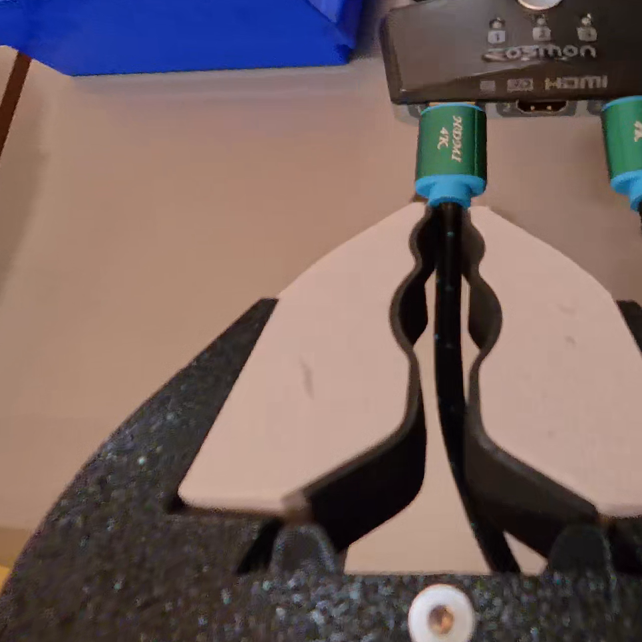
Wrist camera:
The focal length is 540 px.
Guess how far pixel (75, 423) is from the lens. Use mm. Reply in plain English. 426 mm from the camera.
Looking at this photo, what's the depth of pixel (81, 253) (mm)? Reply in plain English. Somewhere near 454 mm.
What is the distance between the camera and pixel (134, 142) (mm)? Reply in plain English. I'd estimate 451 mm.
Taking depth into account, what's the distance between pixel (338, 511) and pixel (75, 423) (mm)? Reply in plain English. That's roughly 391 mm.
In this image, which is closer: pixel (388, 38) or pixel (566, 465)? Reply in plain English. Pixel (566, 465).
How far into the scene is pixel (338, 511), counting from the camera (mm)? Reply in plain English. That's 71 mm.
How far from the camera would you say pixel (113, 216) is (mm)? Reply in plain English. Close to 446 mm.
